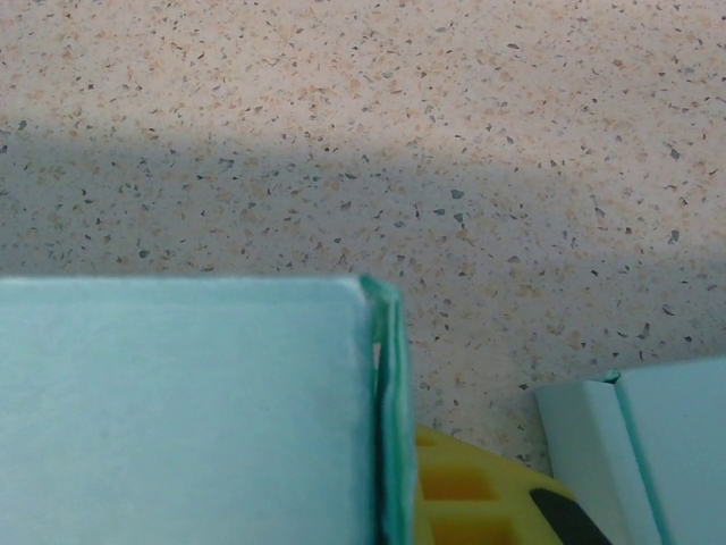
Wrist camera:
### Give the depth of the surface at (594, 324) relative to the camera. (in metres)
0.137

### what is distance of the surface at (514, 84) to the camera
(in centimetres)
16.7

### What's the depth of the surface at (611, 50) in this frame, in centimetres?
16.9

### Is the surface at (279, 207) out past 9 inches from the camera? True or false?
False.

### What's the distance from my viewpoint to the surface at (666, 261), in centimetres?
14.2

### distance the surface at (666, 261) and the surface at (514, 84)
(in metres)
0.083

